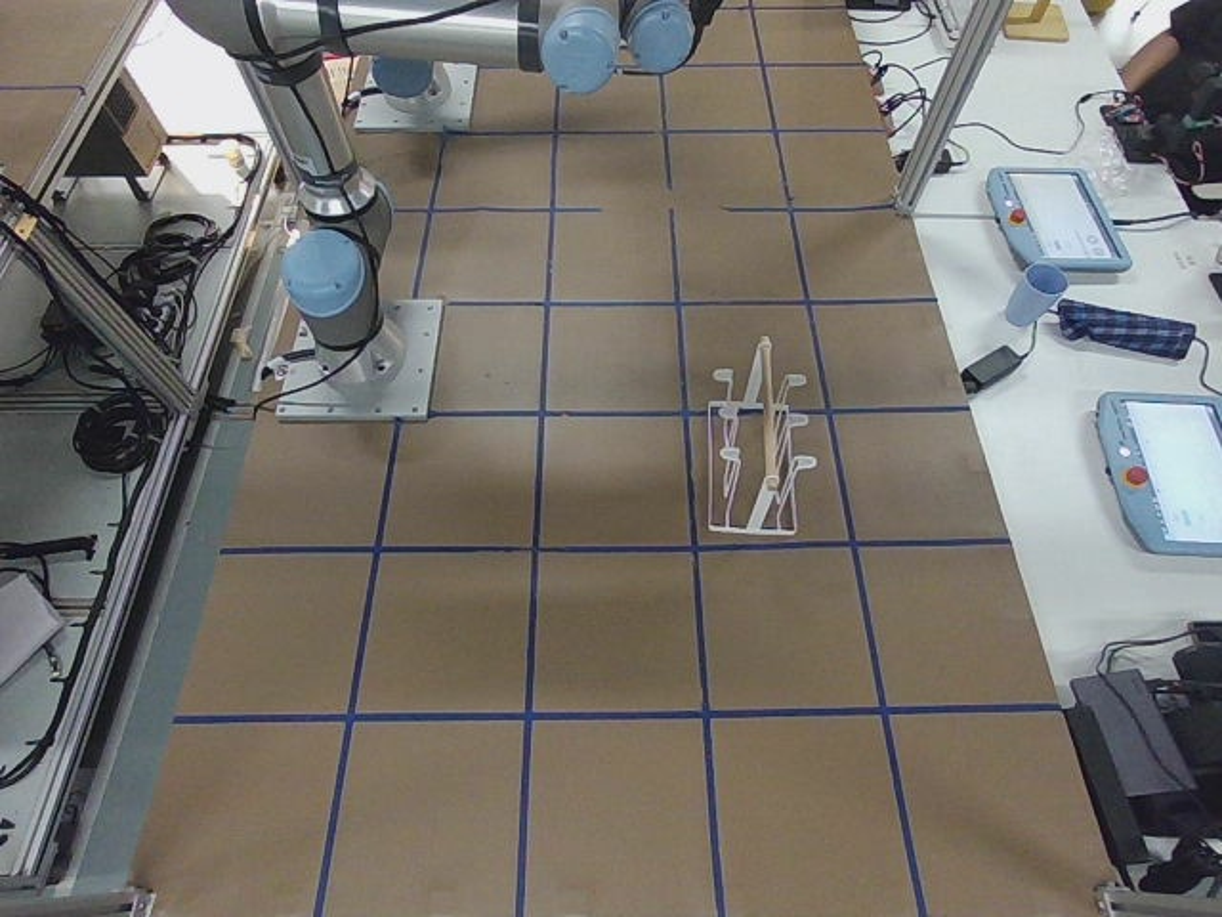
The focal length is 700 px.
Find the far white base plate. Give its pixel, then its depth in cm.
(449, 102), 156.9 cm
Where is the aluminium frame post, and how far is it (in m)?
(936, 153), 1.276 m
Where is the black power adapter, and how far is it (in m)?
(974, 377), 1.272 m
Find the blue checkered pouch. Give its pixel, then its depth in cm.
(1077, 319), 133.0 cm
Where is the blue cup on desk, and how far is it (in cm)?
(1041, 283), 131.3 cm
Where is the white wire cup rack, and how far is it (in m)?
(751, 440), 1.146 m
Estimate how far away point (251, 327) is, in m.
2.285
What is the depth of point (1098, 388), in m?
1.288
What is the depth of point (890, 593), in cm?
102.6
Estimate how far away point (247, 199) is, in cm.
237.7
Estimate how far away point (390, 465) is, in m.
1.136
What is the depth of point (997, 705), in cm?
94.8
